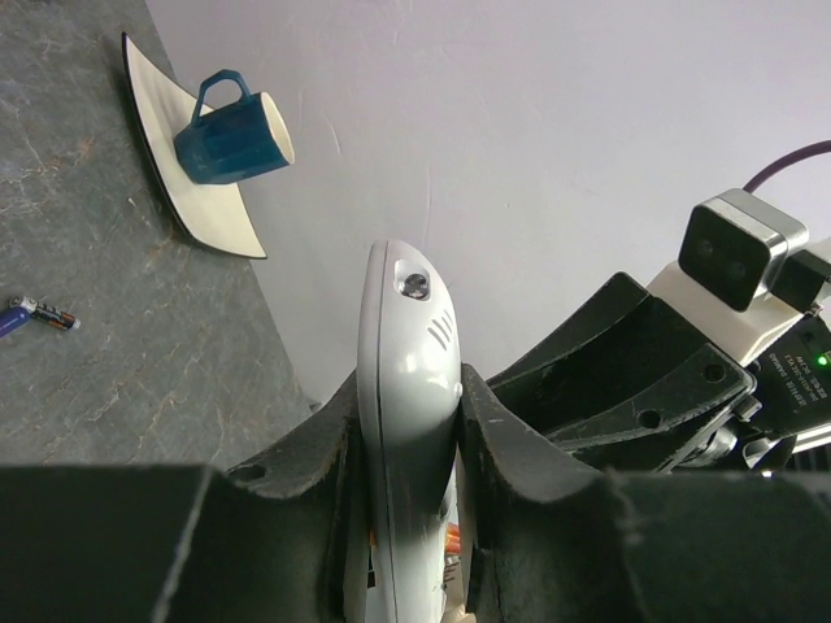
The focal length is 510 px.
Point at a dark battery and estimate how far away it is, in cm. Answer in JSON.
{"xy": [42, 312], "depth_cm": 30.4}
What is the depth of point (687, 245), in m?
0.239
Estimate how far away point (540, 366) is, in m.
0.232
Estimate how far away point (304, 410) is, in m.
0.718
